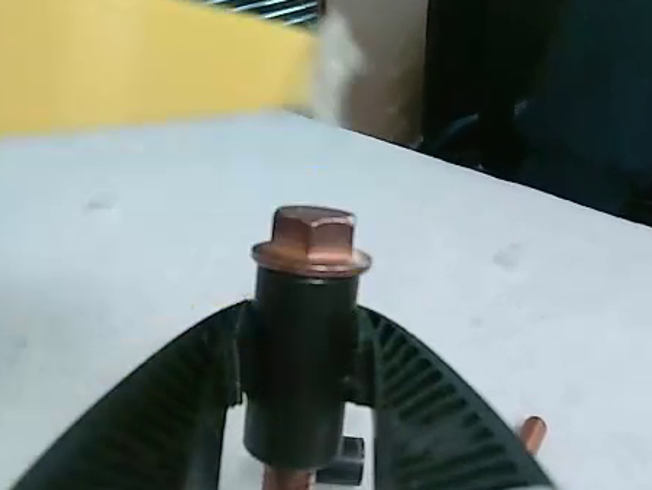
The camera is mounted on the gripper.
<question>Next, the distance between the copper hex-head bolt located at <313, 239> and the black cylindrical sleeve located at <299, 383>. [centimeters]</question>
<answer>2.6 centimeters</answer>
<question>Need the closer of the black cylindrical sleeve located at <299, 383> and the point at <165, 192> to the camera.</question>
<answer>The black cylindrical sleeve located at <299, 383></answer>
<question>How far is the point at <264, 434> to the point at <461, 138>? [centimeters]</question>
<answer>59.8 centimeters</answer>
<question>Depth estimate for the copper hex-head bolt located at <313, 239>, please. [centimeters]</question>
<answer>11.6 centimeters</answer>
